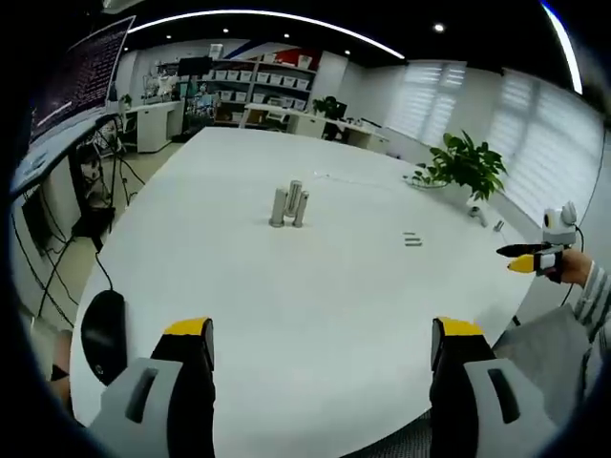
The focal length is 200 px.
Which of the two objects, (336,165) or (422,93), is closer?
(336,165)

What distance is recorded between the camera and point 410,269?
1.092 feet

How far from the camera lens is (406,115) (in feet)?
10.196

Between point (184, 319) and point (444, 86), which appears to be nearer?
point (184, 319)

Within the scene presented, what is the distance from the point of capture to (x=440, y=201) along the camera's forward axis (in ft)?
2.538

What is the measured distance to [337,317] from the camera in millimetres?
225

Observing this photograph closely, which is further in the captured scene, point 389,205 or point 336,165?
point 336,165

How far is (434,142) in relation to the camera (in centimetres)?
259.7

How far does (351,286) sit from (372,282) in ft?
0.124

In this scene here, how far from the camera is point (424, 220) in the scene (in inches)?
20.88

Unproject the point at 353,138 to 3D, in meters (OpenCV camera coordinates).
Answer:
(0.635, -1.746, 3.426)

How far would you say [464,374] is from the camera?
48mm

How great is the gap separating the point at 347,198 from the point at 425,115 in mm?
3405

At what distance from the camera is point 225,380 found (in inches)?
5.24

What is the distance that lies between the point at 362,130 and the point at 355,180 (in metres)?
2.888

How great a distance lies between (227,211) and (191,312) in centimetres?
20.1

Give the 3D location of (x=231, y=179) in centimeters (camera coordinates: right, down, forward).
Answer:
(-20.4, -12.4, 42.7)
